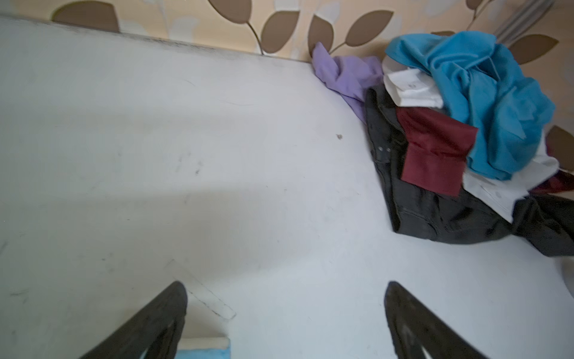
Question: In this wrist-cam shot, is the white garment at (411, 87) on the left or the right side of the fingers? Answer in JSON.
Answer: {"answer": "right"}

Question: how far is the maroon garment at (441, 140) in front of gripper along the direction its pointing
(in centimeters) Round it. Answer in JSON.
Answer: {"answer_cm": 29}

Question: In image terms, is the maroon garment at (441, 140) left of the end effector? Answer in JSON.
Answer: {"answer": false}

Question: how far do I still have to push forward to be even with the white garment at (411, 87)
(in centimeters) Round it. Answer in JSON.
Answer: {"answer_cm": 33}

